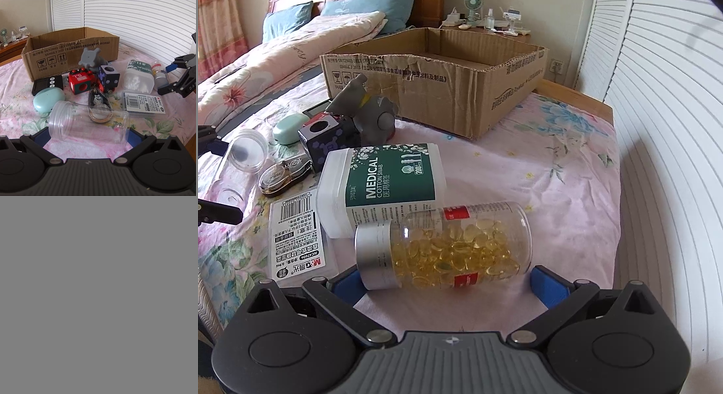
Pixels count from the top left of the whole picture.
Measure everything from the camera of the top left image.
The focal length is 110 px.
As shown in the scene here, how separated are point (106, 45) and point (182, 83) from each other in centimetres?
20.6

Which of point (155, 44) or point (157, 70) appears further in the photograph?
point (155, 44)

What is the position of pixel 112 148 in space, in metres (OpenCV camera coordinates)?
(0.021, 0.069, 0.143)

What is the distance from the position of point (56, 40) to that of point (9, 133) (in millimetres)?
405

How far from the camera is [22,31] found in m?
0.884

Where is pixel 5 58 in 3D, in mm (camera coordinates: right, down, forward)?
(-885, -399, 758)

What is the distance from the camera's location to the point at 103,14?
573 millimetres

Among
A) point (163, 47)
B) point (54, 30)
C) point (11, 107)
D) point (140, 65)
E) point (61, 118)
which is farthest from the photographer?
point (54, 30)

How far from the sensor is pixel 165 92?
21.6cm

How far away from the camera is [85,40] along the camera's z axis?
0.236 m

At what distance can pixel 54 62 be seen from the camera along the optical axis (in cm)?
23.5

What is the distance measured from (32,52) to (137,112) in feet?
0.772

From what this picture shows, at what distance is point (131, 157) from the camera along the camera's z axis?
0.209 ft

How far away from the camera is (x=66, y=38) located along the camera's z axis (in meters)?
0.425

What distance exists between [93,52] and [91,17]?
663 millimetres

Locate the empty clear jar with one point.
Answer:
(88, 122)

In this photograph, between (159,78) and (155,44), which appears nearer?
(159,78)

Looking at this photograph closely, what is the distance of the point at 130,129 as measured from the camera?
0.420 feet

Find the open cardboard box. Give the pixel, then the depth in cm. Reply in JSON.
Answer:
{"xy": [73, 51], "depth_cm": 24.1}
